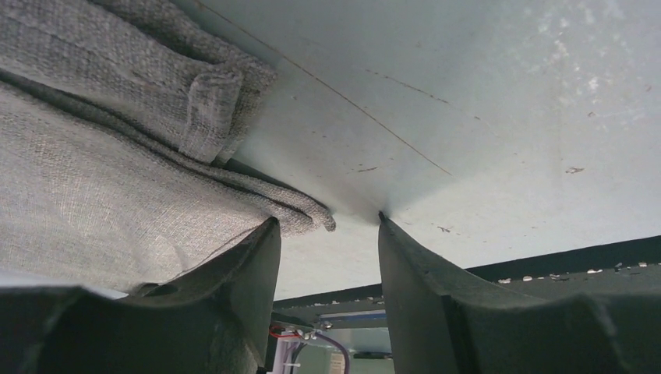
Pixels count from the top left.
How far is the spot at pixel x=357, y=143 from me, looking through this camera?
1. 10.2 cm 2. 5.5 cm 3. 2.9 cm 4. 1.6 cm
1. 10.2 cm
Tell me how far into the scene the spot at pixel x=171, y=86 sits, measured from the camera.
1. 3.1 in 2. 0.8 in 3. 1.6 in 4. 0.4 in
1. 3.1 in
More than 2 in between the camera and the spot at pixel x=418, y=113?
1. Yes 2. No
1. Yes
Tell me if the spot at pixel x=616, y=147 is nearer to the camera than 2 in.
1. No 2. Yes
1. No
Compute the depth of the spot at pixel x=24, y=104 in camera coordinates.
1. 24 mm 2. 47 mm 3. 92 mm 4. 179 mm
3. 92 mm
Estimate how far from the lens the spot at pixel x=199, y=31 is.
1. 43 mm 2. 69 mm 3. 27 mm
2. 69 mm
